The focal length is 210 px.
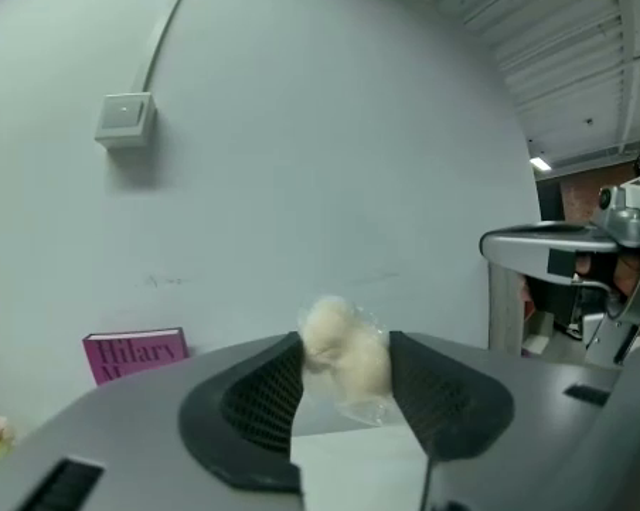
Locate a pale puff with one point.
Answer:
(343, 347)

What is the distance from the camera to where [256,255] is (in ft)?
1.196

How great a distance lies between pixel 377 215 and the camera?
0.458m

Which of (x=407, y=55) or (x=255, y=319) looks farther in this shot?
(x=407, y=55)

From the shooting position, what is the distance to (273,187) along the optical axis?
1.218 ft

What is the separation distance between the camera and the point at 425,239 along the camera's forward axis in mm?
518

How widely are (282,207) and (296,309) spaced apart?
188 millimetres

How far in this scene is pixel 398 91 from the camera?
19.16 inches

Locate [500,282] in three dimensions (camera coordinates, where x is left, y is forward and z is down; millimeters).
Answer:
(-631, 604, 111)

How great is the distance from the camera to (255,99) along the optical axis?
1.140 ft

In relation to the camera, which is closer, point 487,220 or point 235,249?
point 235,249

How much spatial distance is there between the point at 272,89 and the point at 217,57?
140mm

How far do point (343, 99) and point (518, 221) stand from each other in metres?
1.050

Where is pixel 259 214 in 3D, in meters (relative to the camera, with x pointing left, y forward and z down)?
(0.106, 0.364, -0.070)

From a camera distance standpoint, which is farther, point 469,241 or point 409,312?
point 469,241

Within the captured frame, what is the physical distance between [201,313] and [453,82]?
1138mm

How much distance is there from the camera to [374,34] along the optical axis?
1.495 feet

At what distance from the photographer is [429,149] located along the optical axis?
531 millimetres
